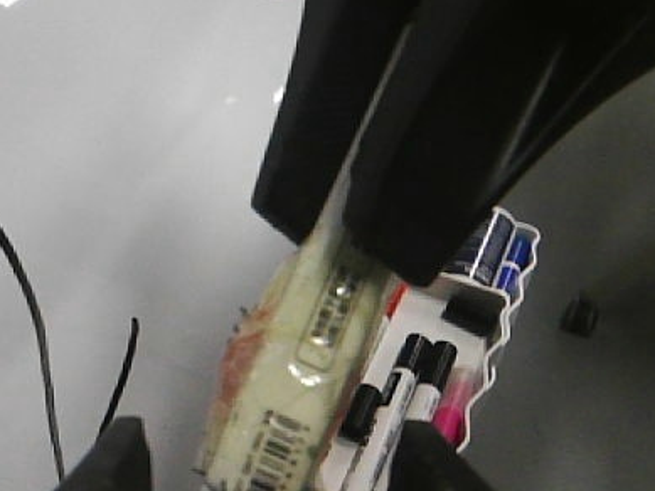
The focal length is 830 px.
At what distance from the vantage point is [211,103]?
0.302m

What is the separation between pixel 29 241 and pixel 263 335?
118 mm

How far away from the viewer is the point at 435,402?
0.488m

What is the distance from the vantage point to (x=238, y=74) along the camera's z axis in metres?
0.318

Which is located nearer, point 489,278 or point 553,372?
point 489,278

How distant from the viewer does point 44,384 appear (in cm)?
22.4

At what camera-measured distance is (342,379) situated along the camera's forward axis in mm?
138

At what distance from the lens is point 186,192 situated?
0.927 ft

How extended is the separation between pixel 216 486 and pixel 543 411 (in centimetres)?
116.9

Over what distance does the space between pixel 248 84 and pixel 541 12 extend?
19.8 centimetres

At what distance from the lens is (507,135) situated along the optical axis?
14.1cm

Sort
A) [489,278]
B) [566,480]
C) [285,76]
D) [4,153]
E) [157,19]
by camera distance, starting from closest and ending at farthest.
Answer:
1. [4,153]
2. [157,19]
3. [285,76]
4. [489,278]
5. [566,480]

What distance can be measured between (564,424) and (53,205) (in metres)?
1.104

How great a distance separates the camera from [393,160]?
0.422ft

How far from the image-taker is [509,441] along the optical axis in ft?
3.926

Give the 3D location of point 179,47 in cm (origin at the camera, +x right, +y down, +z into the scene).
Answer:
(-5.3, -7.1, 29.5)

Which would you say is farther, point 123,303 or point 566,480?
point 566,480

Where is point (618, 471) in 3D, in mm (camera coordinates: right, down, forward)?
(398, 311, 1182)

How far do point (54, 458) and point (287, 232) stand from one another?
0.384 ft

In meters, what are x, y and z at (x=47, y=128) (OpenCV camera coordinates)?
(-0.083, -0.035, 0.243)

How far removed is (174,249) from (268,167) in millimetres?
137

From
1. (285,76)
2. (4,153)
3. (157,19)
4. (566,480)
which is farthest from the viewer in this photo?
(566,480)

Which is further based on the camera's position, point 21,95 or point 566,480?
point 566,480
